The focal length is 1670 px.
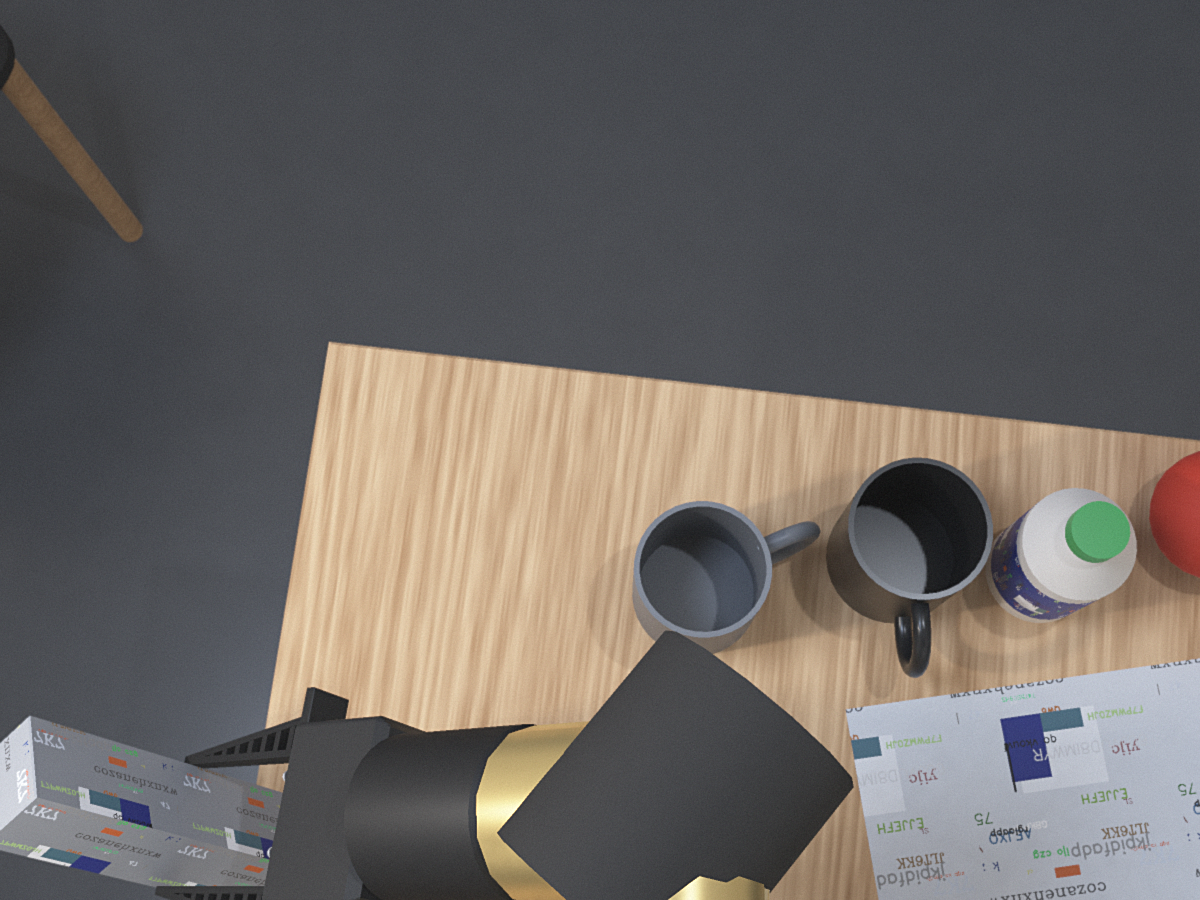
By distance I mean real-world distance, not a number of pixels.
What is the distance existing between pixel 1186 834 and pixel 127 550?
4.151 ft

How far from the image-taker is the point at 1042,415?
74.58 inches

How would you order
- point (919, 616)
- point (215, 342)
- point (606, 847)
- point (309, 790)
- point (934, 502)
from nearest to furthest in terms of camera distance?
point (606, 847) → point (309, 790) → point (919, 616) → point (934, 502) → point (215, 342)

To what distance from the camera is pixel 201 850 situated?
2.612ft

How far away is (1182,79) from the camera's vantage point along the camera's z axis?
1.99 meters

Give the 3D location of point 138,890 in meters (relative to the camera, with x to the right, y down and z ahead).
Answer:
(-0.492, 0.470, 1.781)

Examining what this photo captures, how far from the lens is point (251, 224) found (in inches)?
77.01

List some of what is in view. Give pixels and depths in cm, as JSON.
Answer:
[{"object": "mug", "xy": [909, 549], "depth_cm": 98.1}]

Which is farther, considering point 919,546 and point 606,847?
point 919,546

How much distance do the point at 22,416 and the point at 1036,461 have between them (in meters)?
1.29

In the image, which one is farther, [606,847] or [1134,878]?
[1134,878]

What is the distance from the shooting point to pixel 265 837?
827mm

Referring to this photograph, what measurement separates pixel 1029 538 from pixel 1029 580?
1.03 inches

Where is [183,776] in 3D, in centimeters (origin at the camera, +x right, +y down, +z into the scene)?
(-20.2, 15.9, 81.1)

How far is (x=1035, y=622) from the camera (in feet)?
3.19

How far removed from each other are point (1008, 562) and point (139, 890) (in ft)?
3.90

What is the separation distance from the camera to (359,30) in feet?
6.60

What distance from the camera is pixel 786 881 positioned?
37.07 inches
